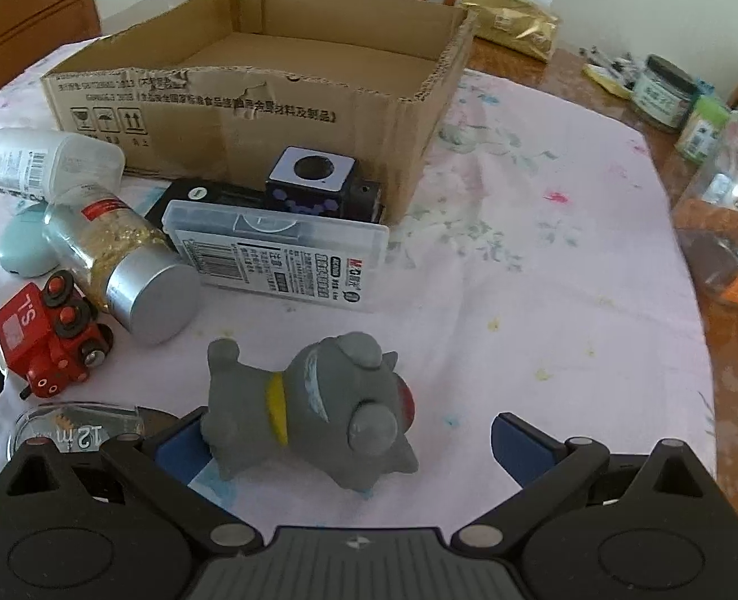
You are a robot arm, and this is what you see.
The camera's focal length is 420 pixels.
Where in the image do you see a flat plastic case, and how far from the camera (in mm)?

281,250, 154 mm

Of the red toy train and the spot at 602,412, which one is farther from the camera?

spot at 602,412

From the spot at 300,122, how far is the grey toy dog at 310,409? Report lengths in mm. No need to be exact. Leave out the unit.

128

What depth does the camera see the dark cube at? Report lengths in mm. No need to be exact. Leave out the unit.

173

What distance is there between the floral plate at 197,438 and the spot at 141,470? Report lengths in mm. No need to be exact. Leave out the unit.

No floral plate in this image

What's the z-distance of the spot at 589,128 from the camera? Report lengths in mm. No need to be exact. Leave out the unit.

333

